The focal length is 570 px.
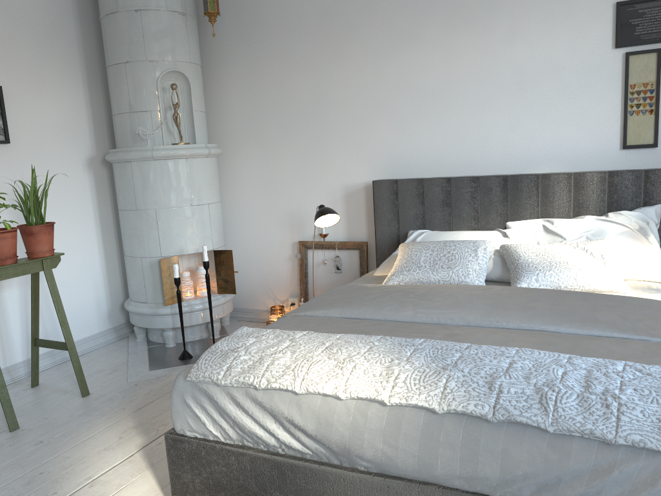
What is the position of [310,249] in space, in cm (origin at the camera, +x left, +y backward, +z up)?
(15, -411, 6)

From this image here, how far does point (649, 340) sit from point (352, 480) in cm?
111

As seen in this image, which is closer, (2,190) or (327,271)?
(2,190)

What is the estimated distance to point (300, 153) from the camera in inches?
158

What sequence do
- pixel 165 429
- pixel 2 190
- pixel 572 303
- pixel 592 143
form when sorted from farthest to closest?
pixel 2 190
pixel 592 143
pixel 165 429
pixel 572 303

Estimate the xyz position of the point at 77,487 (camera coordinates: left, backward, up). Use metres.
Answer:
(0.99, -2.24, -0.89)

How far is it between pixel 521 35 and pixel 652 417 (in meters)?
2.53

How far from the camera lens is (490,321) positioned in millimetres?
2157

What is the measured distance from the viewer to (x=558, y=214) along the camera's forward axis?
3.18m

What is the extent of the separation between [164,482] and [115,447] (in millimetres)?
430

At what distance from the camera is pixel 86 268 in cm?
394

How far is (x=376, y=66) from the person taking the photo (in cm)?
365

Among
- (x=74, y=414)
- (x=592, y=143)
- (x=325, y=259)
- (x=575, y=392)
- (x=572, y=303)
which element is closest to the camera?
(x=575, y=392)

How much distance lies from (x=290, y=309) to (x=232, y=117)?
1.47m

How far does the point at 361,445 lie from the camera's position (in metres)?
1.58

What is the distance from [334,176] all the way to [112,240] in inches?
65.9

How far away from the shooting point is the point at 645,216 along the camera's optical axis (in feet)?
9.46

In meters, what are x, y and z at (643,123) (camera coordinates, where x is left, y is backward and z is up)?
(-1.67, -3.05, 0.72)

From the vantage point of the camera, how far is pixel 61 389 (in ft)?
10.7

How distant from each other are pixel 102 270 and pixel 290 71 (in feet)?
6.31

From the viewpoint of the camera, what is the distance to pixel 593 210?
10.2 feet

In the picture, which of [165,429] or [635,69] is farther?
[635,69]

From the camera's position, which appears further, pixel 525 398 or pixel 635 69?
pixel 635 69
